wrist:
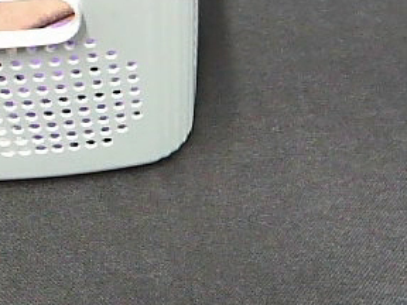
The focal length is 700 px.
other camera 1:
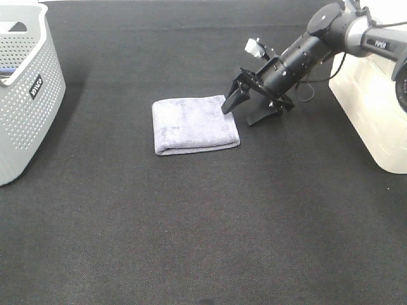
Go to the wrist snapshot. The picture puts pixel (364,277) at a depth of 39.3 centimetres.
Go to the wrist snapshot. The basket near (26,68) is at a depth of 36.2 centimetres.
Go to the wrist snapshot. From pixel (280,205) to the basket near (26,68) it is 17.1 centimetres.
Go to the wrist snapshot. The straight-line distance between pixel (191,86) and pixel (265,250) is 10.8 centimetres.
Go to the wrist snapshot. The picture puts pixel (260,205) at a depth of 42.7 centimetres.
